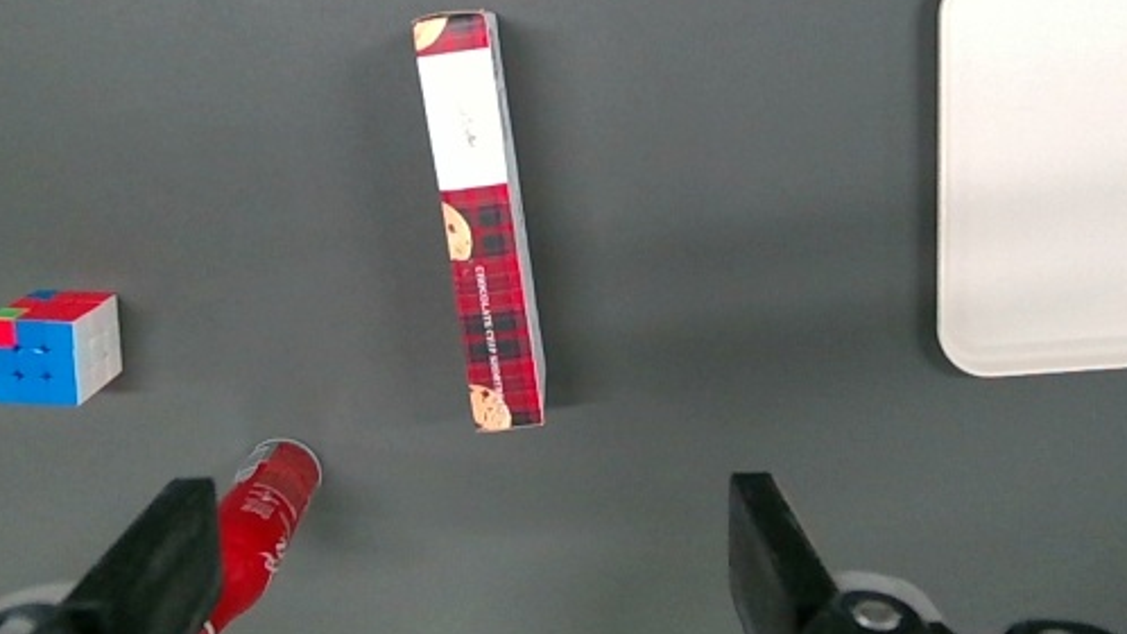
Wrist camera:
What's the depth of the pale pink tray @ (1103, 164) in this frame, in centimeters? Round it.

54

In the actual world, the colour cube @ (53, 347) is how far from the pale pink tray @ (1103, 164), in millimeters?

649

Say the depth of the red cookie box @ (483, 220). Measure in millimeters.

472

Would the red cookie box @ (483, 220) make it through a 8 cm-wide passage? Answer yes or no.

yes

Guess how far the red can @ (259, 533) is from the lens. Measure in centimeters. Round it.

49

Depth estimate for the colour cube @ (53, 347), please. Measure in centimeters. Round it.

52

